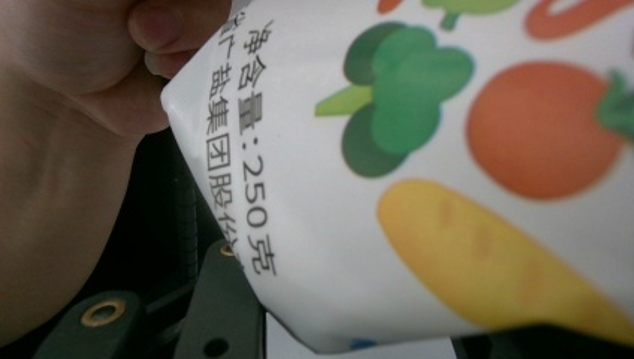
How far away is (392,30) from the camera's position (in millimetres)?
54

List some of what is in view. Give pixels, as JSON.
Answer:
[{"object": "printed bag", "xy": [450, 171]}]

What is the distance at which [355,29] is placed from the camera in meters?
0.06
